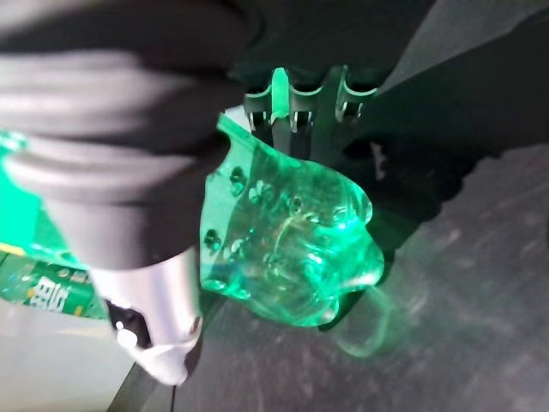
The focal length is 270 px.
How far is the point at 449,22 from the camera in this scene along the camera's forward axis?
0.424 feet

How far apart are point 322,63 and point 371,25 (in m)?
0.02

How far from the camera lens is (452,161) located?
10.8 centimetres

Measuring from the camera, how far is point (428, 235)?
0.11 meters

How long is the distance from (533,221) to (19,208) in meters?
0.16

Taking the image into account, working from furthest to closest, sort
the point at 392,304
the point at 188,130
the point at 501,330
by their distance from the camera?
the point at 392,304 > the point at 501,330 > the point at 188,130

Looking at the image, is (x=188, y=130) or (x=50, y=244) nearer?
(x=188, y=130)

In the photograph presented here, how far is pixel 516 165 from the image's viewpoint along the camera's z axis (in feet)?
0.29

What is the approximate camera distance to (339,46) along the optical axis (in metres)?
0.07

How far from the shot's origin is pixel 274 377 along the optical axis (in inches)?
6.42

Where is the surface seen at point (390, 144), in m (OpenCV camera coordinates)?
(0.064, -0.037, 0.135)

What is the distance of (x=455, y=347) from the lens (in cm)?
9.0

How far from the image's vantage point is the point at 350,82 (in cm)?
12.2

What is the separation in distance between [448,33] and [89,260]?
0.17m

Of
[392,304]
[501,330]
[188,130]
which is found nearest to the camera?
[188,130]

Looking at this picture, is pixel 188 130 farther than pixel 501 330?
No

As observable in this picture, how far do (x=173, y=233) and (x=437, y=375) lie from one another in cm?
9.8

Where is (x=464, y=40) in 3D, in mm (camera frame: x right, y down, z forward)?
(90, -79, 120)

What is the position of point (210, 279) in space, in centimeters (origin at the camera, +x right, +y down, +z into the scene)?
(-2.0, 2.4, 10.8)

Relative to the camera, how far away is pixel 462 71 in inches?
4.55

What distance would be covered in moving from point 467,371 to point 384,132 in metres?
0.11

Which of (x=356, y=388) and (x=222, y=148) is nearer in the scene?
(x=222, y=148)

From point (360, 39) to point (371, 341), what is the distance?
0.364ft
